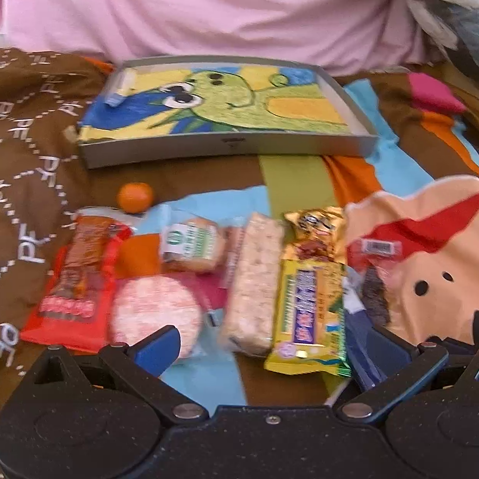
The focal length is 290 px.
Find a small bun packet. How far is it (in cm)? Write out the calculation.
Pixel: (192, 243)
Endpoints: (160, 239), (225, 246)
Apparent span = √((225 − 160)² + (246 − 239)²) = 65 px
Physical span ≈ 5.7 cm
Distance = focal length × physical span ÷ apparent span = 290 × 5.7 ÷ 65 = 25.4 cm
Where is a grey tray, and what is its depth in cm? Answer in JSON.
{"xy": [231, 145], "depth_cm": 28.5}
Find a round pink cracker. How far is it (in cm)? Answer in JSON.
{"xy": [154, 308], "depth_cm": 19.9}
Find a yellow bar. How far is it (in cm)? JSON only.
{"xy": [312, 301], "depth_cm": 21.8}
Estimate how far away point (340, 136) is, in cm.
30.3
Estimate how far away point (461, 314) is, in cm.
21.1
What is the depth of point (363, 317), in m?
0.223
